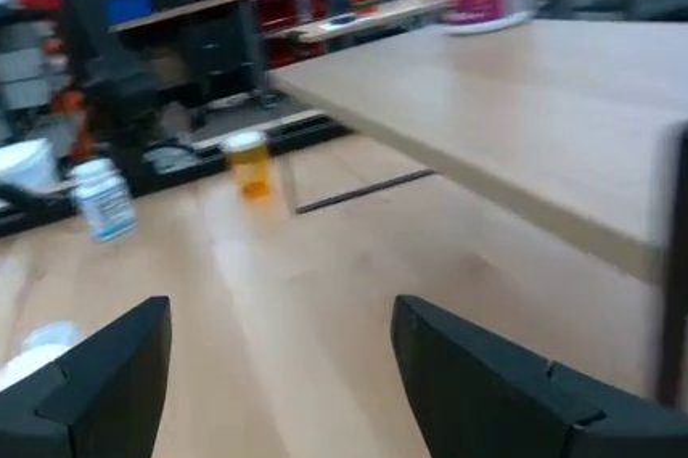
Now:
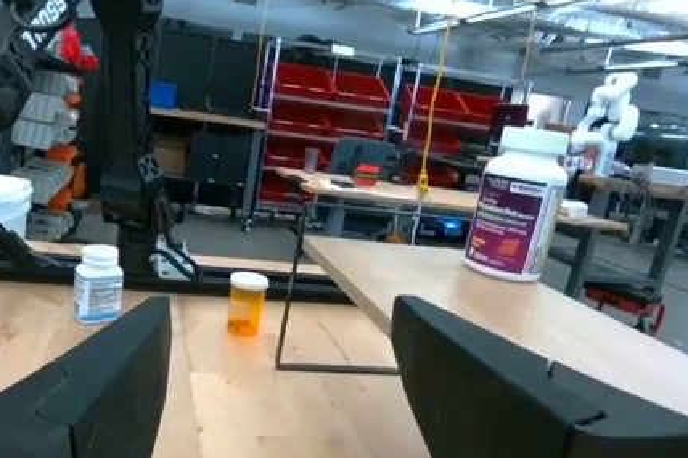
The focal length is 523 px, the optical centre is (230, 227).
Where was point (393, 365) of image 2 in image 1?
[413, 170]
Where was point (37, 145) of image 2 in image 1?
[34, 102]
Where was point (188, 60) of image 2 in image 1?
out of view
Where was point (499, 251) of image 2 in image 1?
[476, 1]
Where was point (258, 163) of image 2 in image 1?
[255, 35]
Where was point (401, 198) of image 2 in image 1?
[408, 10]
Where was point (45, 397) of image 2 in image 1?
on the gripper
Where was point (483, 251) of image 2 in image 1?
[462, 9]
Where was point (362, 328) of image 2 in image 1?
[378, 148]
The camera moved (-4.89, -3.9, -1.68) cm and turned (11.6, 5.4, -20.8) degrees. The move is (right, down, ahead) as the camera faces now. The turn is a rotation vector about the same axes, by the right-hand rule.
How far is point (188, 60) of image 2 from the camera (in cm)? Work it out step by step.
Match in image 1: out of view, so can't triangulate
Depth by eye ≈ 400.1 cm
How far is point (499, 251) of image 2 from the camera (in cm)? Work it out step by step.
Match in image 1: (476, 1)
Lens distortion: small
Without the rotation = (476, 1) rotated by (-11.6, -5.4, 20.8) degrees = (449, 205)
Shift in x = 449 - 499 = -50 px
Pixels from centre = 449 - 230 = 219 px
Depth = (focal length * move right - pixels from centre * move ahead) / shift = (523 * (-4.89) - 219 * (-1.68)) / (-50) = (-2557.47 - (-367.92)) / (-50) = -2189.55 / (-50) = 43.8 cm
